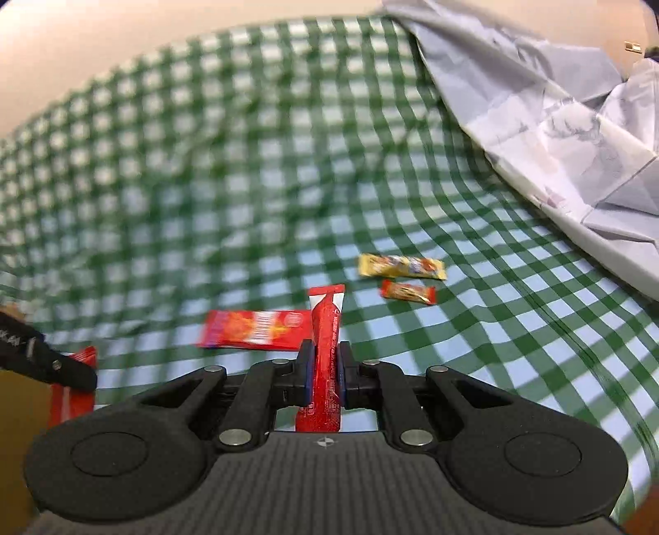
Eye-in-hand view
[request] Estimate the camera's range to the surface at [102, 178]. [cm] A rough figure will do.
[reply] 47 cm
[request] How far from the camera would you say the surface at [255, 111] is, in cm? A rough figure will do.
[reply] 48 cm
[request] Is the gap between the camera and the surface at [540, 275] smaller than 17 cm?
[reply] No
[request] Can you estimate how far the surface at [281, 114] is from the surface at [540, 275], in cm? A rough figure will do.
[reply] 50 cm
[request] What distance is the surface at [369, 86] from the camera at, in cm? A rough figure will do.
[reply] 52 cm
[request] Is the surface at [93, 368] less than 20 cm away from where the picture was taken?
[reply] No
[request] Measure the surface at [323, 224] to the surface at [93, 368], straight line. [cm] A rough figure will do.
[reply] 43 cm
